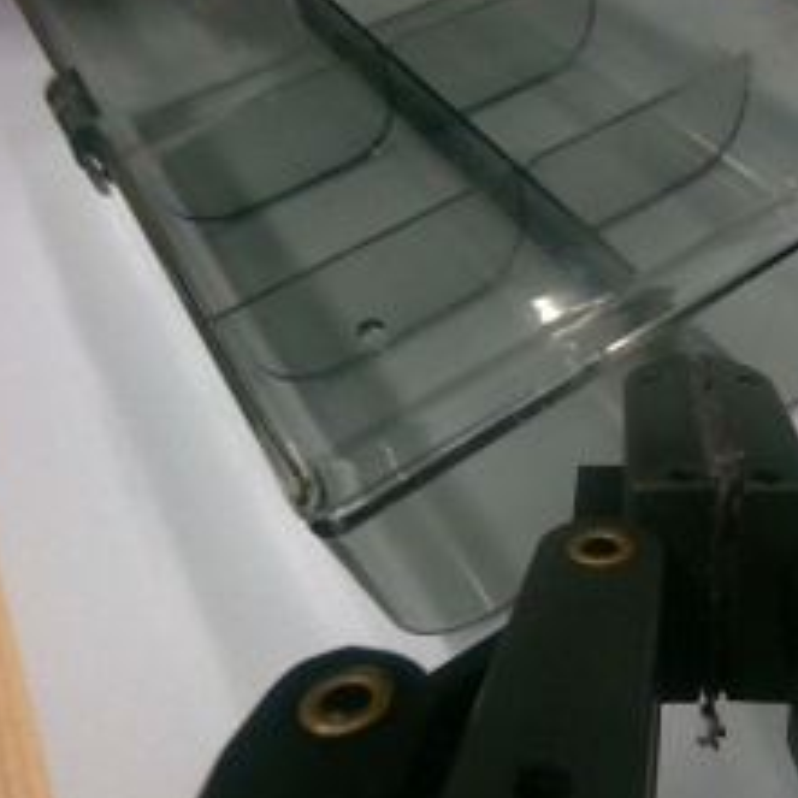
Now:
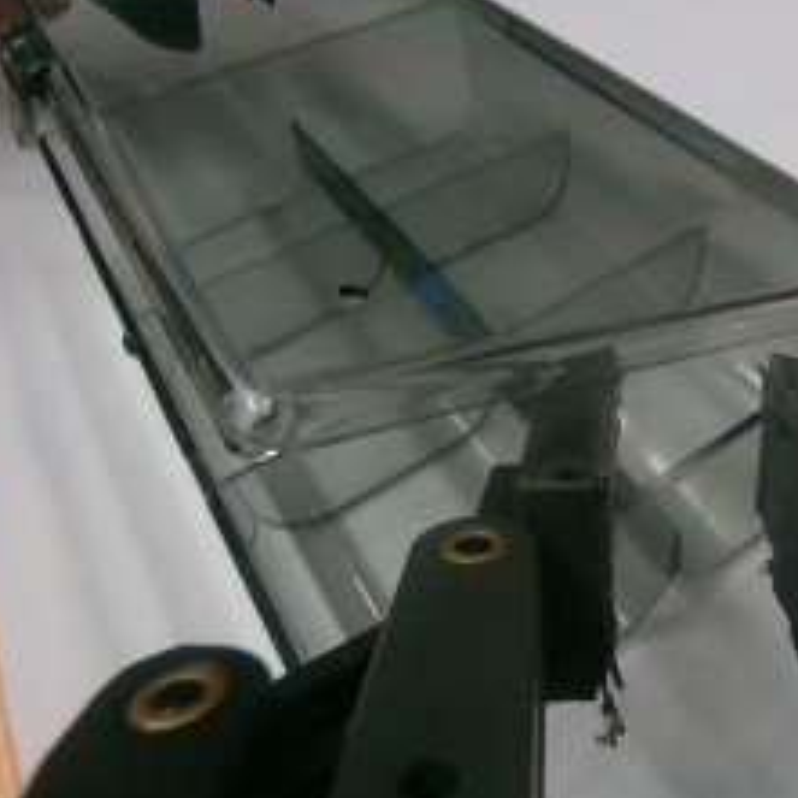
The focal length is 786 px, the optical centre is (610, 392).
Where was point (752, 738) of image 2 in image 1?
out of view
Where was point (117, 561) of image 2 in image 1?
[113, 426]
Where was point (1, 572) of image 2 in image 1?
out of view
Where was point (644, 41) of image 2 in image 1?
out of view
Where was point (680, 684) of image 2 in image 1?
hidden
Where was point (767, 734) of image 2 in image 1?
out of view
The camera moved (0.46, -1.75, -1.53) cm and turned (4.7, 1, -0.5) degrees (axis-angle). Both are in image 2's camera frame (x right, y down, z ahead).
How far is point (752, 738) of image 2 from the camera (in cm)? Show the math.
Same point in image 1: out of view, so can't triangulate
Estimated depth ≈ 13.5 cm
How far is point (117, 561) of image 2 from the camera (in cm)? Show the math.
Same point in image 1: (113, 426)
Lens distortion: small
Without the rotation = (113, 426) rotated by (-4.7, -1, 0.5) degrees = (90, 487)
Parallax in y = 487 - 561 = -74 px
Pixels from centre = 487 - 392 = 95 px
Depth = (focal length × move down - pixels from centre × move ahead) / parallax = (786 × (-1.75) - 95 × (-1.53)) / (-74) = (-1375.5 - (-145.35)) / (-74) = -1230.15 / (-74) = 16.6 cm
